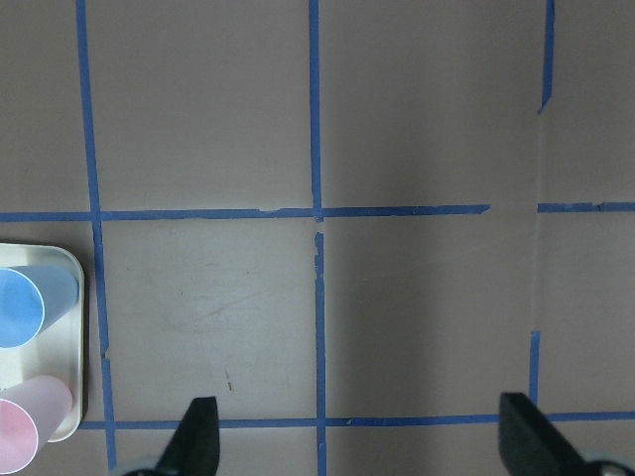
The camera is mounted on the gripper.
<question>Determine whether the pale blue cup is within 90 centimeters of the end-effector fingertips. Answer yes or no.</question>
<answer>Yes</answer>
